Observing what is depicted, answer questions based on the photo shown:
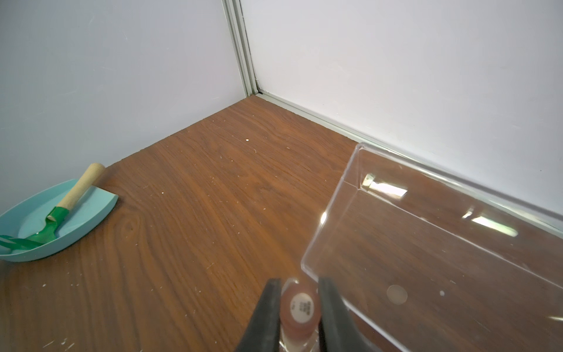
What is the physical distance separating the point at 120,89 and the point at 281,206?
398 millimetres

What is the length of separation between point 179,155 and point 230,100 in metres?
0.23

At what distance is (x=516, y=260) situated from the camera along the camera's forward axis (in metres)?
0.23

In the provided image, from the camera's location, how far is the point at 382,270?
0.24 metres

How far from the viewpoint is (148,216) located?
0.32 metres

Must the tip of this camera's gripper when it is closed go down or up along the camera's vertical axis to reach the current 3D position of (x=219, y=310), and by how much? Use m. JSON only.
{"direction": "down", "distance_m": 0.090}

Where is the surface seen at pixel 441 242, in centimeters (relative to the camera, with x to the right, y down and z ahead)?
(19.7, 8.0, 25.6)

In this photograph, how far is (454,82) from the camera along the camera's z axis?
27.0 cm

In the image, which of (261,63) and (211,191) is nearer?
(211,191)

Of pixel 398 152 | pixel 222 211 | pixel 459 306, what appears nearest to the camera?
pixel 459 306

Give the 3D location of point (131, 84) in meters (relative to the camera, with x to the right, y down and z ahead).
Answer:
(-0.328, -0.176, 0.404)

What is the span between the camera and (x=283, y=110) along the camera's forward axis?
53.3 centimetres

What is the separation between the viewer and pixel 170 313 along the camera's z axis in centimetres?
22.0

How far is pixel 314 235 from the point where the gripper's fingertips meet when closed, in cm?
18.5

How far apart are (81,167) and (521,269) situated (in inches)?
28.35

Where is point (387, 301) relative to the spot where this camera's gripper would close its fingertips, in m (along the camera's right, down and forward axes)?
(0.105, 0.077, 0.118)

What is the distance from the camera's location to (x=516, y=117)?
242mm

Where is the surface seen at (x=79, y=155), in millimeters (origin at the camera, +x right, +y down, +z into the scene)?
(-417, -39, 388)

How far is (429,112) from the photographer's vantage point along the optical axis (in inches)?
12.18

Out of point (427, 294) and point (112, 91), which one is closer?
point (427, 294)

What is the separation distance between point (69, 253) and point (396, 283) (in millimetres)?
438

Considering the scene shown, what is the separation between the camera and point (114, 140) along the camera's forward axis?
1.374 feet

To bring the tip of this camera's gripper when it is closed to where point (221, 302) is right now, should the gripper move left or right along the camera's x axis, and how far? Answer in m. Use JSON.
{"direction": "left", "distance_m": 0.079}

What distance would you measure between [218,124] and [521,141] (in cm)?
55.3

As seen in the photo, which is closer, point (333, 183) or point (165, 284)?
point (165, 284)

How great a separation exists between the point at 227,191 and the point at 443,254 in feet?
1.06

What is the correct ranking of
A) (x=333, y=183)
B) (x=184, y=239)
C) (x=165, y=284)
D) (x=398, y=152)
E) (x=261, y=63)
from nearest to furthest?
(x=165, y=284) < (x=184, y=239) < (x=333, y=183) < (x=398, y=152) < (x=261, y=63)
